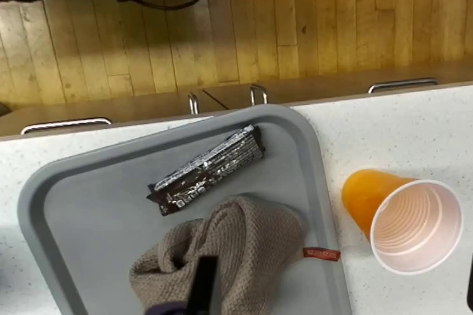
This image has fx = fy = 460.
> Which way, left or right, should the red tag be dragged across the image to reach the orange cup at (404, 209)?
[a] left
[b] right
[b]
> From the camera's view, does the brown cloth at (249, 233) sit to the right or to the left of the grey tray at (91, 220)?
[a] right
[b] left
[a]
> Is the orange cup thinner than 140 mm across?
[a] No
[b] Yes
[b]
